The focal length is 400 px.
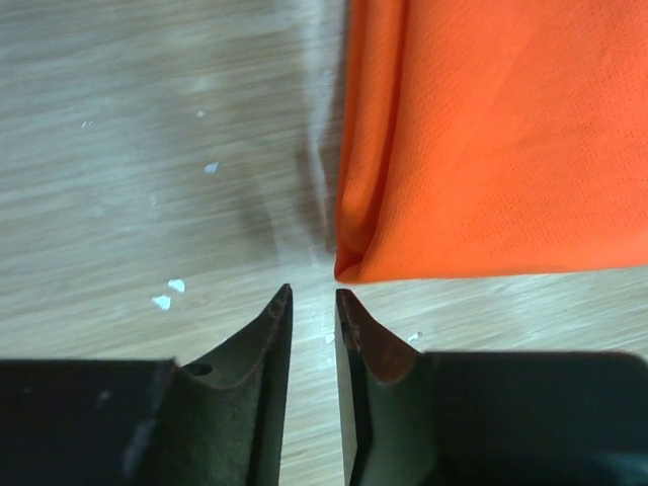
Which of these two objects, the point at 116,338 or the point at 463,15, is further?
the point at 116,338

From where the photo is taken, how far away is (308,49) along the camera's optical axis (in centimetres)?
11.8

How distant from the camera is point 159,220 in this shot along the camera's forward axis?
5.46 inches

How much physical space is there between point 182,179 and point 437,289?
0.412ft

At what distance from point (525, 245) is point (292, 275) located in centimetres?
8.9

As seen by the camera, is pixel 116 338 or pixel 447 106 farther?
pixel 116 338

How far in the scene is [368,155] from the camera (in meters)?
0.122

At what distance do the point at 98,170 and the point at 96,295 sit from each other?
5.2 centimetres

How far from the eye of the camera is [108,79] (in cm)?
11.1

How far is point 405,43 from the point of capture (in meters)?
0.108

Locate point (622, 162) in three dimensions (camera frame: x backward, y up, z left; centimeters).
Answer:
(-12.6, 2.6, -9.5)

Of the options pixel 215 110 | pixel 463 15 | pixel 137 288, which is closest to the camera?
pixel 463 15

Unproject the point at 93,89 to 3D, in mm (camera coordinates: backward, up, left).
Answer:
(-111, 44, 66)

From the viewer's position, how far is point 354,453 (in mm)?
76

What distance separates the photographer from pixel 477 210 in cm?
12.7

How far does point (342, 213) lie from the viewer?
0.132 m

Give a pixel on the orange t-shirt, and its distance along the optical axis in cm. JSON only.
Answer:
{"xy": [486, 142], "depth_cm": 11.9}

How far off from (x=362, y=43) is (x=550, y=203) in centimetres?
7.8
